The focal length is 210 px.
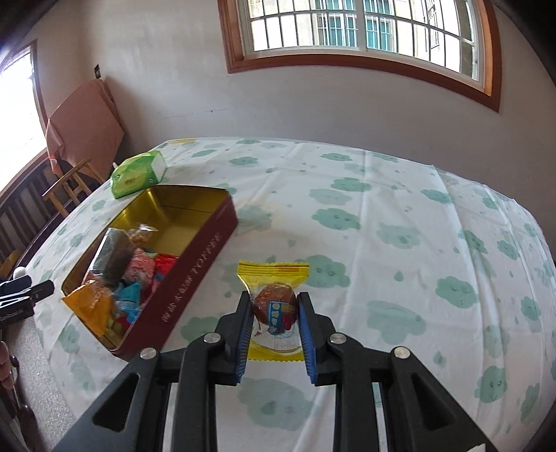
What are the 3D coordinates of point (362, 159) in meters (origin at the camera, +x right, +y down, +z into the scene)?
(0.193, -0.175, 0.413)

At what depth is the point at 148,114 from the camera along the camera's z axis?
4.669 ft

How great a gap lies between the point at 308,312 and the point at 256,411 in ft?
0.39

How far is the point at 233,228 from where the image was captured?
0.939 ft

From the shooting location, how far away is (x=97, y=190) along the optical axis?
1.618ft

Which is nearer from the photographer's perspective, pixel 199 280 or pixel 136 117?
pixel 199 280

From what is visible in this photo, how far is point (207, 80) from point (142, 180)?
1.13m

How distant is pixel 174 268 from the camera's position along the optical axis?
0.608 ft

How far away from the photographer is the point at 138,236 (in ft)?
0.80

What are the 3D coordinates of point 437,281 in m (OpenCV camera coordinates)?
(0.195, 0.049, 0.197)

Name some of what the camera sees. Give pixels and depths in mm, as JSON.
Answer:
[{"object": "yellow-wrapped snack cake", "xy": [275, 306], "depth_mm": 104}]

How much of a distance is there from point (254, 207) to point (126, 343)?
0.824 ft

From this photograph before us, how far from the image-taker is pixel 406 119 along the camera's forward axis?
2.583 ft

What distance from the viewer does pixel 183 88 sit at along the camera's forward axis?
3.797 feet

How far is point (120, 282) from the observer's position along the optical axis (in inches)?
7.42

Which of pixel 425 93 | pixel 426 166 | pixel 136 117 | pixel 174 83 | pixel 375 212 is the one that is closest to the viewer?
pixel 375 212

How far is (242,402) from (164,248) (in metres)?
0.23

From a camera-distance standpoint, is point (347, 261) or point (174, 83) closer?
point (347, 261)
